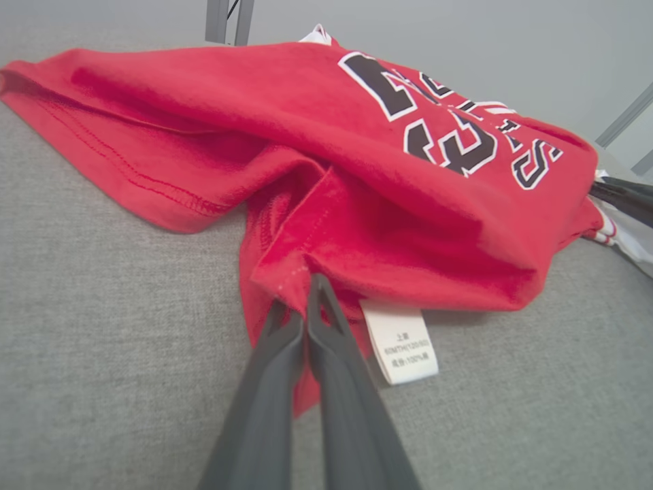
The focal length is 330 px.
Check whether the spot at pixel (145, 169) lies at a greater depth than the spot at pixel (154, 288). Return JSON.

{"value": true}

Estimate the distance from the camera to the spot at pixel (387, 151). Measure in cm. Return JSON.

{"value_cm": 13.3}

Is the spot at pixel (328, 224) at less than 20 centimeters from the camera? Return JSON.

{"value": true}

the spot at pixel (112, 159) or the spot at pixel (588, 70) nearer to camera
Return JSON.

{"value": "spot at pixel (112, 159)"}

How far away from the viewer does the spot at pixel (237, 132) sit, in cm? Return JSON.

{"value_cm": 15.3}

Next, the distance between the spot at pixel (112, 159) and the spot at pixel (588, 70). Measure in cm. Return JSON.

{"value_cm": 101.6}

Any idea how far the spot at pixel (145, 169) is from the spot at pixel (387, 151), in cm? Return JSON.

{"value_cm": 10.1}

